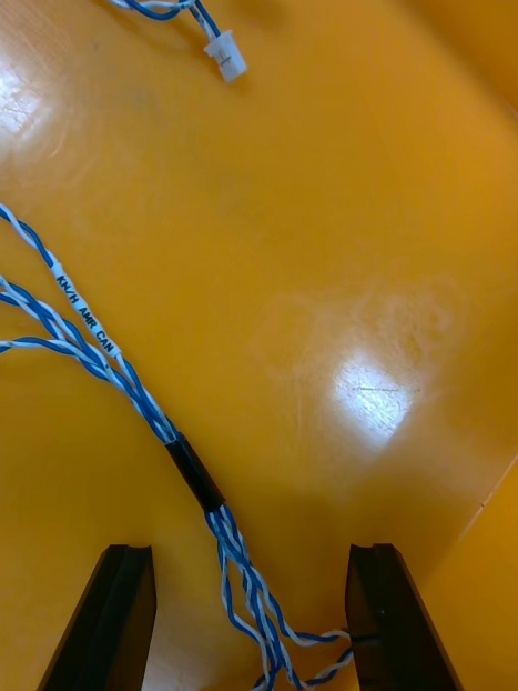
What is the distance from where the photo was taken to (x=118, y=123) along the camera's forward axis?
9.4cm

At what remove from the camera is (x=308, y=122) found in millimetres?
103

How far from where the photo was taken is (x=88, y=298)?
96 mm

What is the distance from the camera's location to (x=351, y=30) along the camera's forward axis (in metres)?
0.104

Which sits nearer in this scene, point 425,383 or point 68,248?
point 68,248

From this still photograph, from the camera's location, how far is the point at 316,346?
0.357ft

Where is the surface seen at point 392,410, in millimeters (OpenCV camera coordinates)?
(35, 17, 115)

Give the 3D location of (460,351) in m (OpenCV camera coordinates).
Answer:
(0.054, 0.002, 0.118)

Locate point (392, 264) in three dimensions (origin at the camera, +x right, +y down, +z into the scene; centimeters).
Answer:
(3.4, -2.0, 11.1)

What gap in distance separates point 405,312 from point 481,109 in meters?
0.056

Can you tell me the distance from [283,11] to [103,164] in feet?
0.180

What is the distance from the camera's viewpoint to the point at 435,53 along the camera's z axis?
0.109 meters

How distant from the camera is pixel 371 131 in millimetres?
107

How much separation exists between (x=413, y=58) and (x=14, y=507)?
14.3cm

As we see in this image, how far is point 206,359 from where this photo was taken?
4.06 inches

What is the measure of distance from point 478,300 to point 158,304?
0.084 m

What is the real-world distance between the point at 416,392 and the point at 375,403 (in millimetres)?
12

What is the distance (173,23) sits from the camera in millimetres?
95

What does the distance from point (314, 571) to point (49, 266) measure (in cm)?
10.0
